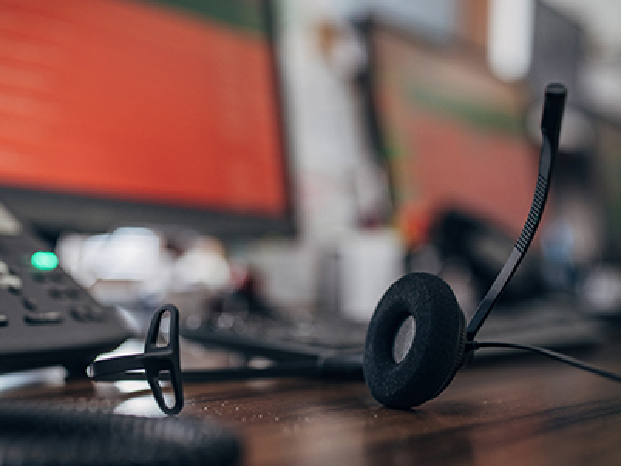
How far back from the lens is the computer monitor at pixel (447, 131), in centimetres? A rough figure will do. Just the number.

110

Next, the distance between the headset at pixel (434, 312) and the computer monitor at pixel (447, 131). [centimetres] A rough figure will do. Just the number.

80

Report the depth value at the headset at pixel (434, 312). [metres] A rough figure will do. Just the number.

0.35

